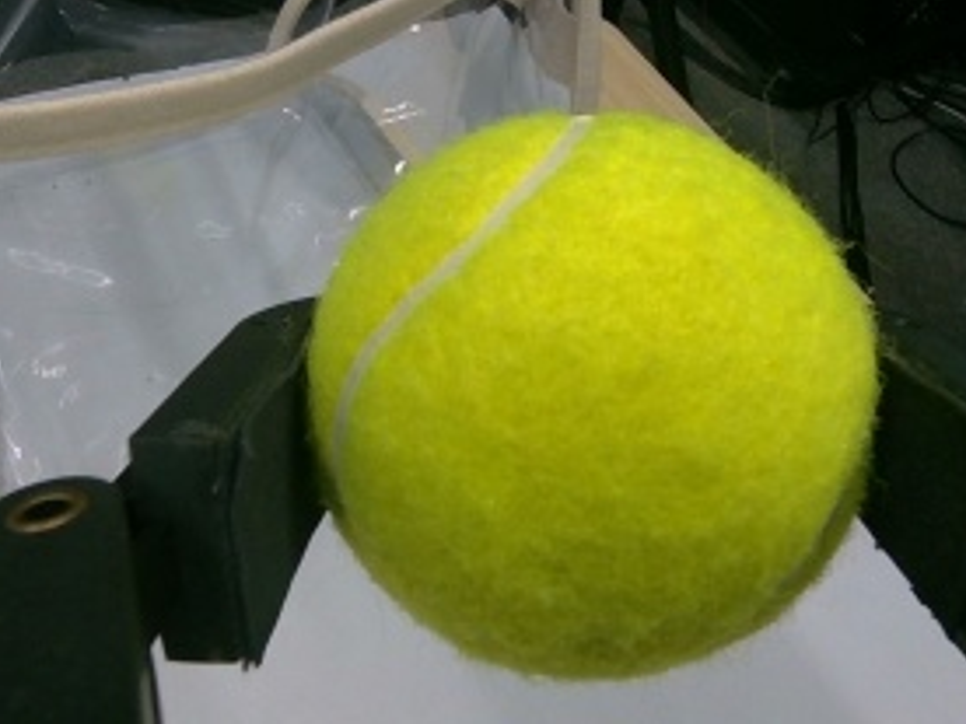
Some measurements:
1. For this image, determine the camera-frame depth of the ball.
0.068 m
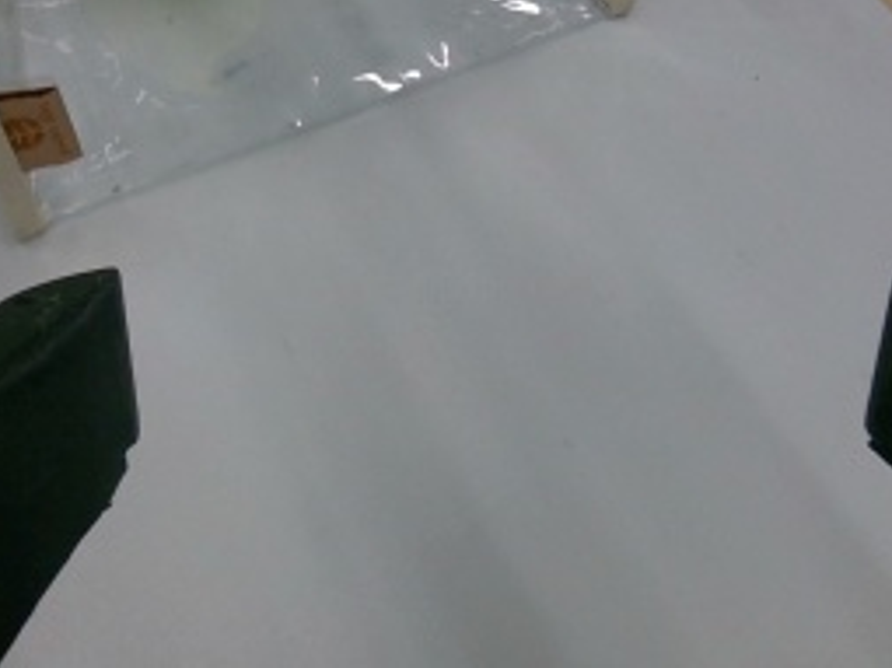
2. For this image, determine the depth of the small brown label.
0.218 m
